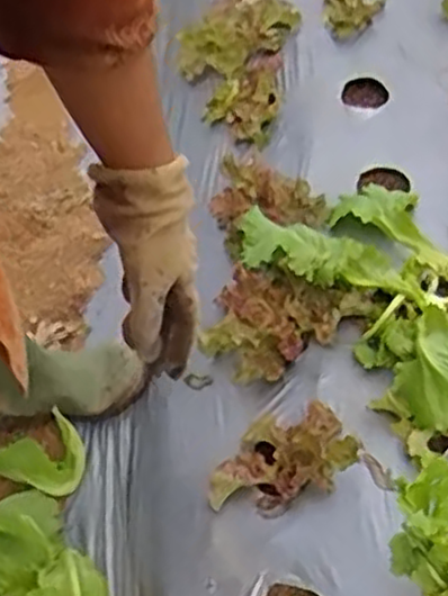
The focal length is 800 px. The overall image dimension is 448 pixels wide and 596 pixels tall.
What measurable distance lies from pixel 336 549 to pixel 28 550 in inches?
15.39

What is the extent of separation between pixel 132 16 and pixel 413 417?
0.556 metres

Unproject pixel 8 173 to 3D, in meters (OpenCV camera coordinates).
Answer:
(-0.368, -0.204, 1.489)

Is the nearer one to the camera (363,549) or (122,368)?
(363,549)

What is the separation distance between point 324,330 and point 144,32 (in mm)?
540

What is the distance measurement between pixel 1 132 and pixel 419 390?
3.262ft

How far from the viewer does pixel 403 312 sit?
950 mm

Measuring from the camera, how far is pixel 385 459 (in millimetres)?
858

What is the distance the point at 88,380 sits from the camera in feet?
3.596

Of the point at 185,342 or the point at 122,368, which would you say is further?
the point at 122,368

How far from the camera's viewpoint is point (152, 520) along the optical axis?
94.6 cm

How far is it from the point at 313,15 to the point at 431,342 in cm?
72.4

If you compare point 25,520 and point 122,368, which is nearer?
point 25,520

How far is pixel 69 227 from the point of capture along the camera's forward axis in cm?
136.4

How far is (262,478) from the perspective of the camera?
33.93 inches

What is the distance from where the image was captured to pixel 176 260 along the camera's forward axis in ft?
1.916

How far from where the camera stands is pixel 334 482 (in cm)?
84.4

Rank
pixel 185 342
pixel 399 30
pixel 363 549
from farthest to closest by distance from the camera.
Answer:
pixel 399 30
pixel 363 549
pixel 185 342

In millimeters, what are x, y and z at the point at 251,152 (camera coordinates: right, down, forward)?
(44, -205, 1221)

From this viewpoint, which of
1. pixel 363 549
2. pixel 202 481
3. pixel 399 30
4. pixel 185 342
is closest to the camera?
pixel 185 342

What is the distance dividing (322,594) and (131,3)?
57.0 cm

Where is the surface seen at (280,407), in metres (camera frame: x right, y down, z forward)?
(0.067, 0.129, 0.920)

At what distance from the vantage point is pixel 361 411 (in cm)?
90.2
